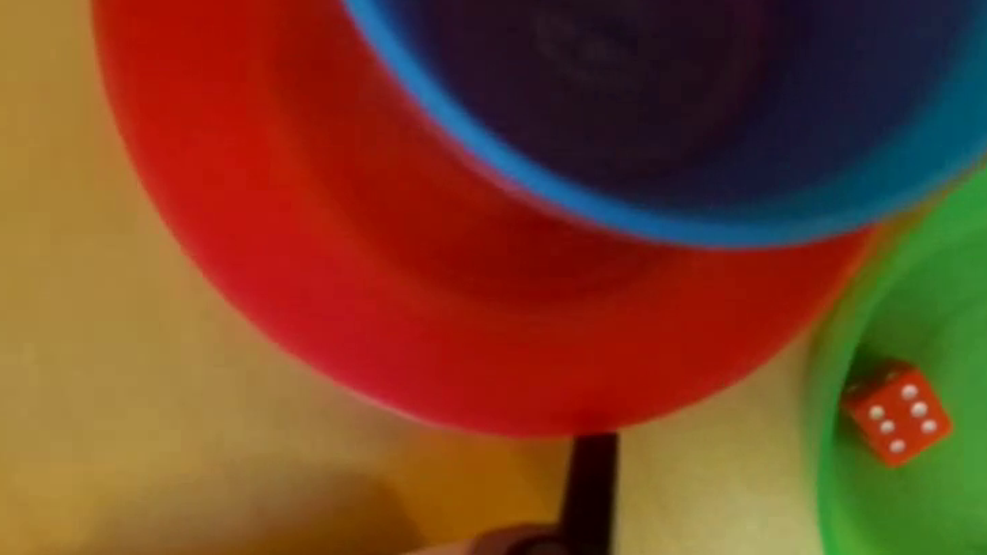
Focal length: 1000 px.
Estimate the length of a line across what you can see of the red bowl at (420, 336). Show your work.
Real span: about 10.2 cm
Opposite edges: (92, 2), (729, 384)
Apparent span = sqrt((729 - 92)^2 + (384 - 2)^2) = 743 px
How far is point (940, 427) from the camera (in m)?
0.191
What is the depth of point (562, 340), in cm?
18.1
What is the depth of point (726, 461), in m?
0.203
